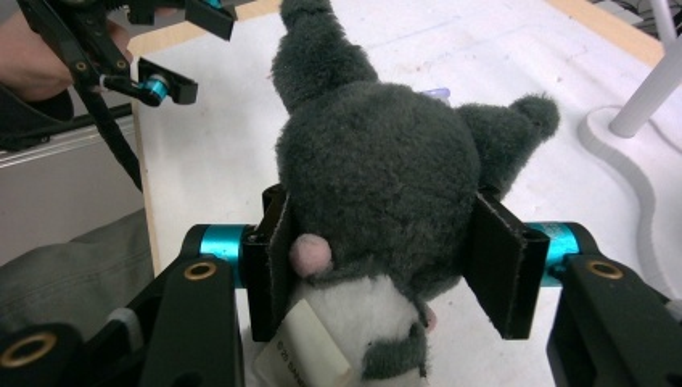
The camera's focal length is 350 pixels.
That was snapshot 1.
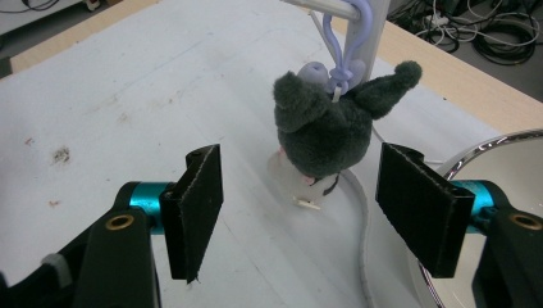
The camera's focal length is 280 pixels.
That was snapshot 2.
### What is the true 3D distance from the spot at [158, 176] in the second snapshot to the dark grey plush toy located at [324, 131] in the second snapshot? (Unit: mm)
Looks like 178 mm.

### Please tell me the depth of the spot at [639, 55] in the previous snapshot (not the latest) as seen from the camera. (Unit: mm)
361 mm.

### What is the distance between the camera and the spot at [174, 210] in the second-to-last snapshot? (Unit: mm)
295 mm or so.

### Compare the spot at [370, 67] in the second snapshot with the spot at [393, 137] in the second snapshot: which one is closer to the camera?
The spot at [370, 67] in the second snapshot is the nearer one.

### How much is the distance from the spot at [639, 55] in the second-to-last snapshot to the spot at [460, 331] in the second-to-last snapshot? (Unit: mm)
About 355 mm apart.

